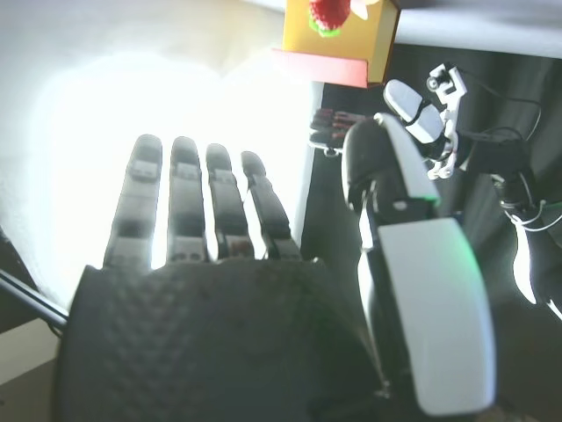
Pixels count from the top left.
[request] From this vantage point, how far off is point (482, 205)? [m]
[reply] 0.989 m.
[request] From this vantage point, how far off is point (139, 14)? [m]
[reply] 0.410 m.
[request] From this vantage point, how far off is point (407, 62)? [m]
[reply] 1.032 m.
